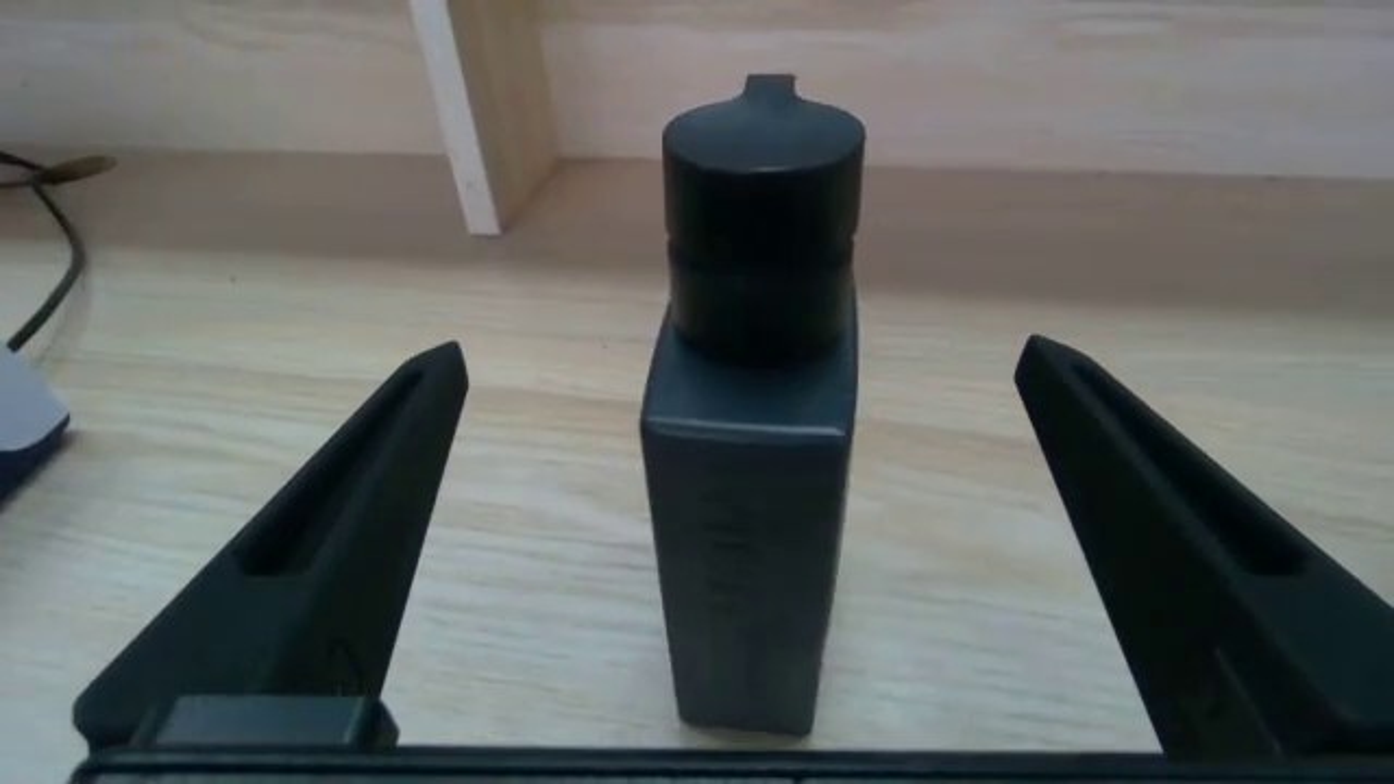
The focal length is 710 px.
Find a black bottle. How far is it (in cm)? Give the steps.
Position in the image: (748, 417)
Edges: (645, 394), (855, 410)
Apparent size = √((855 - 645)² + (410 - 394)²) = 211 px
True size ≈ 3.3 cm
Depth = focal length × true size / apparent size = 710 × 3.3 / 211 = 11.1 cm
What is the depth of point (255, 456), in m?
0.254
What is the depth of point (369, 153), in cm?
46.0
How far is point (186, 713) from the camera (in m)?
0.060
